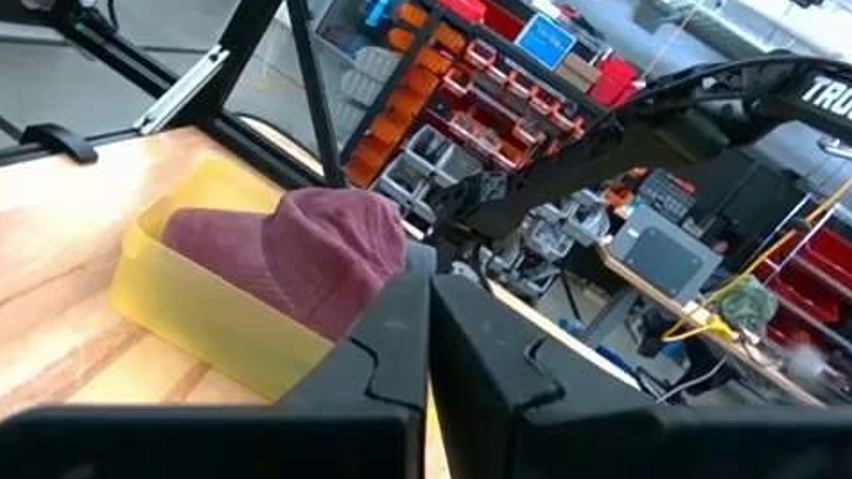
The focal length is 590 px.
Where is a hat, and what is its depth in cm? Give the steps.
Pixel: (312, 255)
Endpoints: (256, 296), (318, 188)
Apparent span = sqrt((318 - 256)^2 + (296 - 188)^2) = 125 px
Real span ≈ 7.9 cm
Distance from the camera = focal length * real span / apparent span = 590 * 7.9 / 125 = 37.3 cm
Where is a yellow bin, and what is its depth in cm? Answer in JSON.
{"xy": [173, 296], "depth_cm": 37.1}
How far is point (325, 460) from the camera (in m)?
0.034
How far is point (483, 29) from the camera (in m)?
2.175
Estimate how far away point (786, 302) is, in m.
3.431
